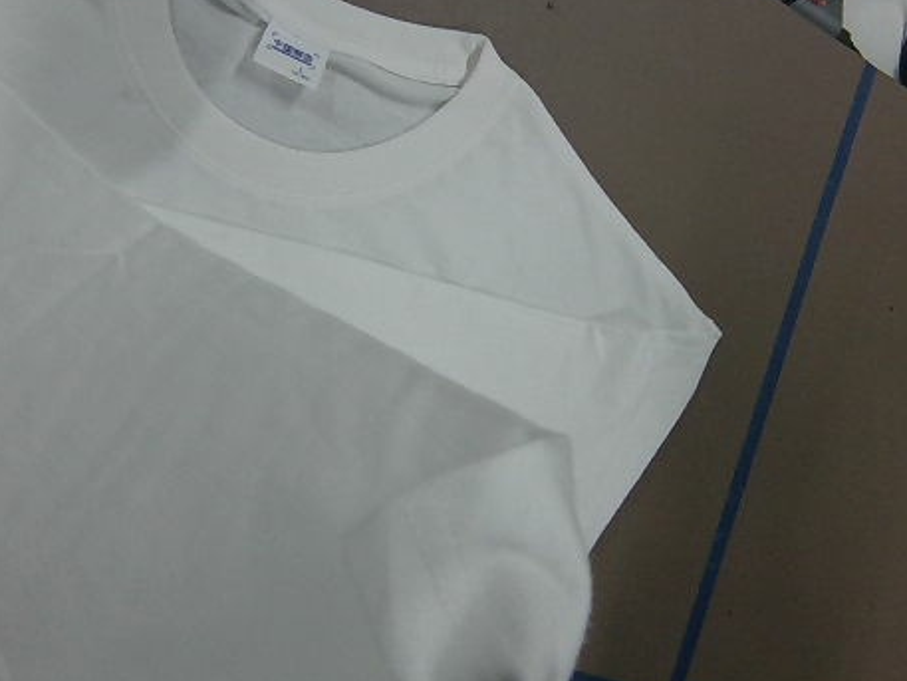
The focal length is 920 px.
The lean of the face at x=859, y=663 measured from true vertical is 90°.
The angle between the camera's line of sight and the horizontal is 66°.
